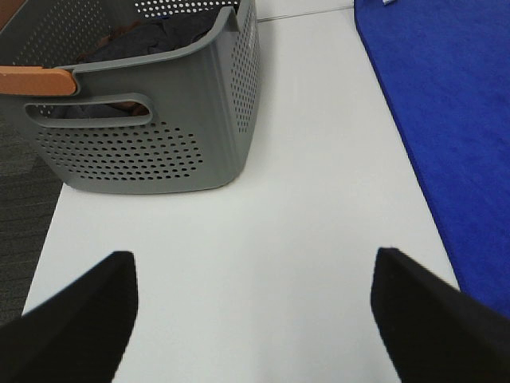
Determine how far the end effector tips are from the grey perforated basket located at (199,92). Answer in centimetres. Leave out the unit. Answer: 25.4
